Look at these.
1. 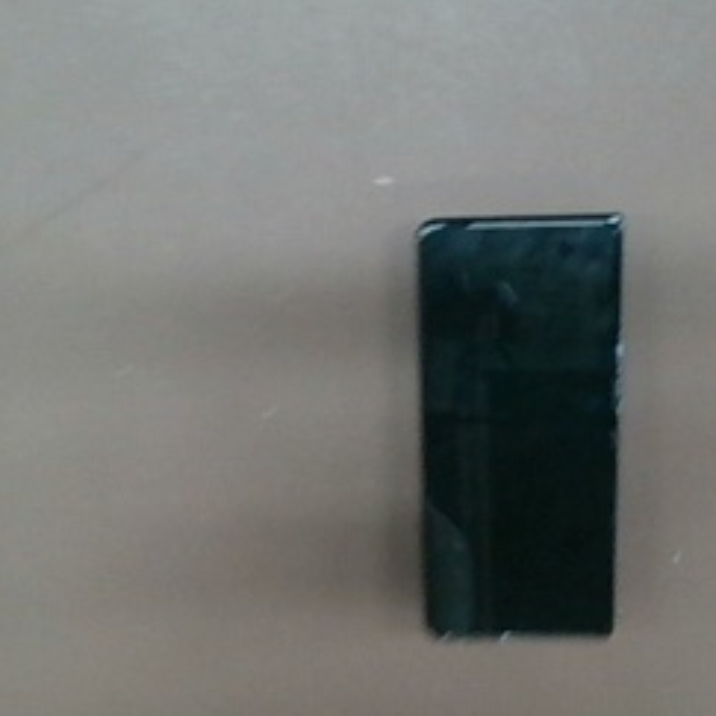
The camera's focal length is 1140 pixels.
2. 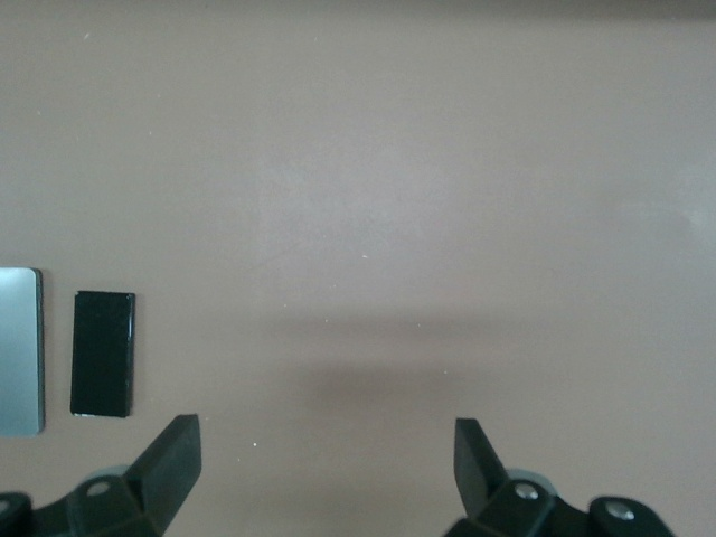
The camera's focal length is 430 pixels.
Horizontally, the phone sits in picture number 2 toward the left.
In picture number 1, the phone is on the right.
